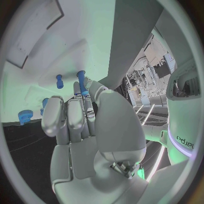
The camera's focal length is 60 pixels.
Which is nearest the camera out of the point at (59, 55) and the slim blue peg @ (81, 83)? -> the point at (59, 55)
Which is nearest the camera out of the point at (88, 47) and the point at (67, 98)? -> the point at (88, 47)
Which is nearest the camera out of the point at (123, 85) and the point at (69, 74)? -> the point at (69, 74)
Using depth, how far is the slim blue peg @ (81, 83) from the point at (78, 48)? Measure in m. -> 0.060 meters
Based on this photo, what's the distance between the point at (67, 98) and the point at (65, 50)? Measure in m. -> 0.172 meters
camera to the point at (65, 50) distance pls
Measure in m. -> 0.063 meters
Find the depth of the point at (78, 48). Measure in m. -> 0.074 meters
